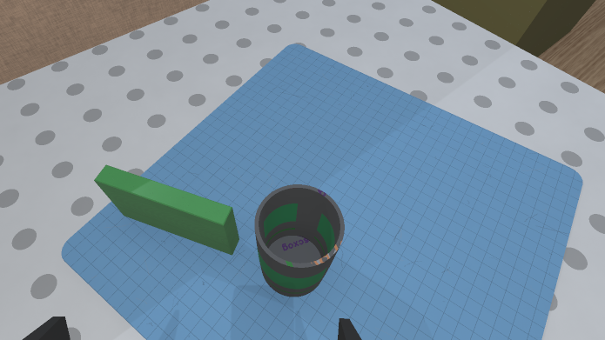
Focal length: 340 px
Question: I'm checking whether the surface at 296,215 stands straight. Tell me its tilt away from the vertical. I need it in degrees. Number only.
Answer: 1

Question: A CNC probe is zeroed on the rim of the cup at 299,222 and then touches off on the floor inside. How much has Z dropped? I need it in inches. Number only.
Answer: 3.5

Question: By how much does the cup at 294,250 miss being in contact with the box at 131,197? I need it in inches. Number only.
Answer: 1.0

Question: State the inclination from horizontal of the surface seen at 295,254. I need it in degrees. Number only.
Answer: 0

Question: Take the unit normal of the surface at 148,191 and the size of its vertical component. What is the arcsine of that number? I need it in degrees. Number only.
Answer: 90

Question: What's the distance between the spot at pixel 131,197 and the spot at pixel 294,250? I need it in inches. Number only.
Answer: 6.1

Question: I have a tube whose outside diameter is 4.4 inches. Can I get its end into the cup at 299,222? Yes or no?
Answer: No.

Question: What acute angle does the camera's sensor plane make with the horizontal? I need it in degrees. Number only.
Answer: 34

